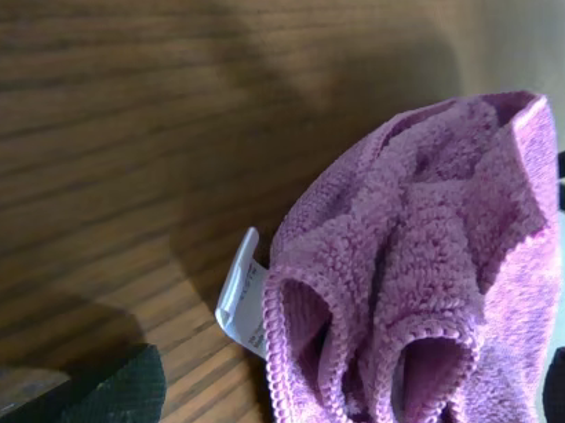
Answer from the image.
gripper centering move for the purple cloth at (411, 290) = Right by 14 millimeters, up by 15 millimeters.
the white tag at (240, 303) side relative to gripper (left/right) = Left.
